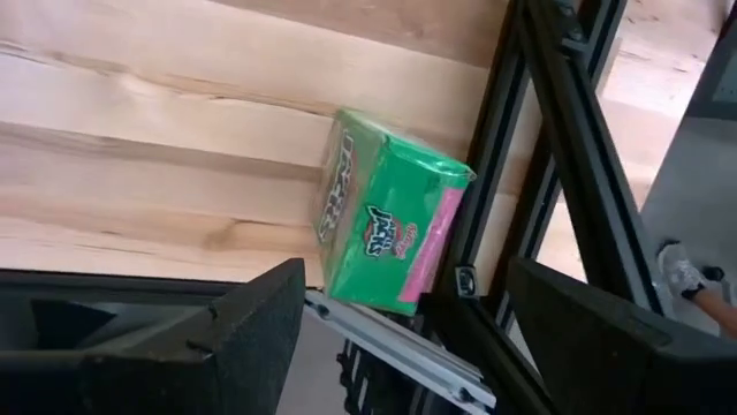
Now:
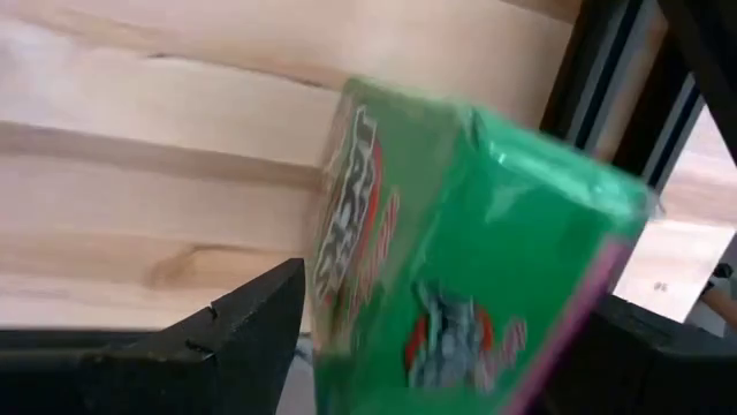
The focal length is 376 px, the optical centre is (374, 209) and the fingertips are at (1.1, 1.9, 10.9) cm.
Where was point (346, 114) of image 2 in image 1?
[336, 133]
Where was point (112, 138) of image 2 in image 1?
[188, 149]
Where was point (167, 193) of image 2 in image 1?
[220, 184]
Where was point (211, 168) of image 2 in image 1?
[251, 169]
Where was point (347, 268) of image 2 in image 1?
[339, 215]
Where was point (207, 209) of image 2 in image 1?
[246, 195]
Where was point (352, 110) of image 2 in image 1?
[341, 130]
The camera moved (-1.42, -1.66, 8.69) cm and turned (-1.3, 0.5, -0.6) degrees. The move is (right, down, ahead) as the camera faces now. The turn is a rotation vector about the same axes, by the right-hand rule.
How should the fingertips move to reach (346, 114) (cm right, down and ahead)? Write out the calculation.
In image 1: (336, 133)
Lens distortion: small, but there's too little parallax to triangulate reliably
Depth ≈ 14.9 cm
Right of the camera = (x - centre x) * depth / focal length = (346 - 374) * 14.9 / 376 = -1.1 cm
Down from the camera = (y - centre y) * depth / focal length = (114 - 209) * 14.9 / 376 = -3.8 cm
From the fingertips = (right, down, depth) - fingertips = (-1.1, -3.8, 14.9) - (1.1, 1.9, 10.9) = (-2.2, -5.7, 4.0) cm
Is that point where the fingertips would close? no
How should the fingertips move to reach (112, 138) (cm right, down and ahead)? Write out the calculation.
In image 1: (188, 149)
Lens distortion: small
With the camera's turn undone = (188, 149) rotated by (1.3, -0.5, 0.6) degrees = (184, 138)
Shift in x = 184 - 112 = 72 px
Pixels from centre = 184 - 374 = -190 px
Depth = (focal length * move right - pixels from centre * move ahead) / shift = (376 * (-1.42) - (-190) * 8.69) / 72 = (-533.92 - (-1651.1)) / 72 = 1117.18 / 72 = 15.5 cm
Right of the camera ≈ -11.0 cm
Down from the camera ≈ -3.0 cm
From the fingertips = (right, down, depth) - fingertips = (-11.0, -3.0, 15.5) - (1.1, 1.9, 10.9) = (-12.1, -4.9, 4.6) cm
Is that point where the fingertips would close? no
